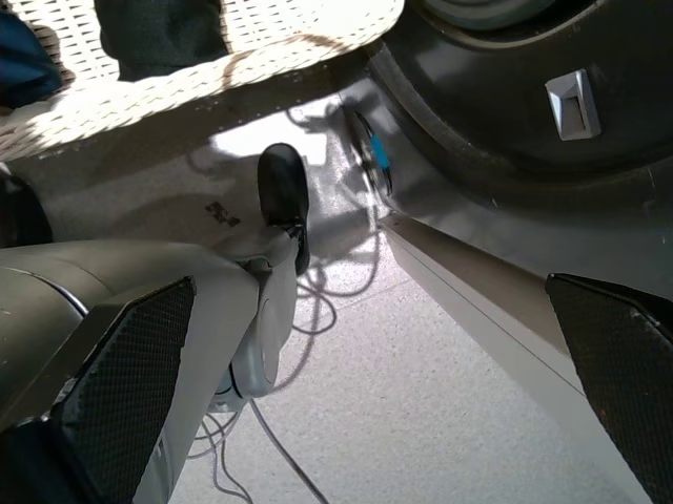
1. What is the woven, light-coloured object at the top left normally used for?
Holding or carrying things
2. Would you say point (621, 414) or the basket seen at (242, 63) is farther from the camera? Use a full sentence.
Depth comparison of point (621, 414) and the basket seen at (242, 63): the farther is the basket seen at (242, 63).
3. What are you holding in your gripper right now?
Nothing; the gripper's jaws are open and empty.
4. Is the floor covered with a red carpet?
No, it's bare and grey.
